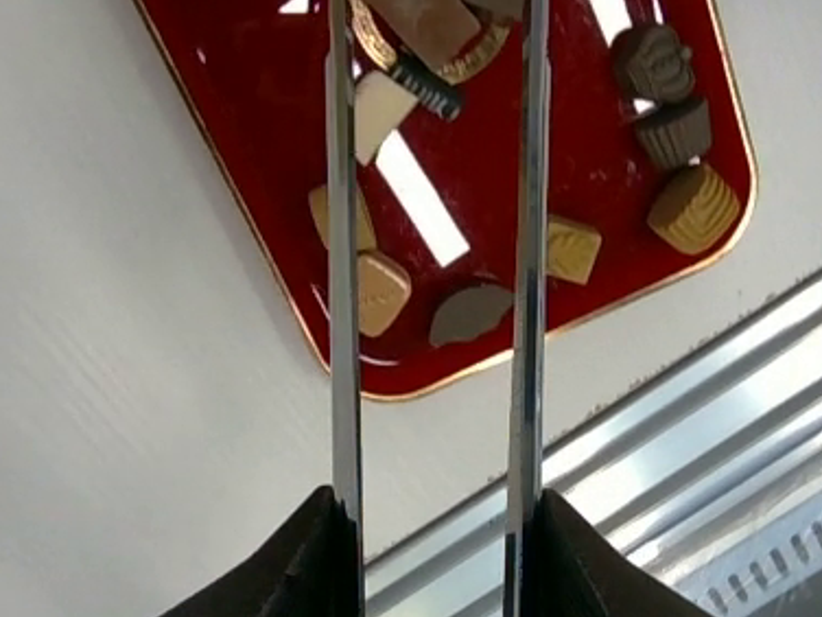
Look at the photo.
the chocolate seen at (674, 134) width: 23 millimetres
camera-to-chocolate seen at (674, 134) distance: 289 millimetres
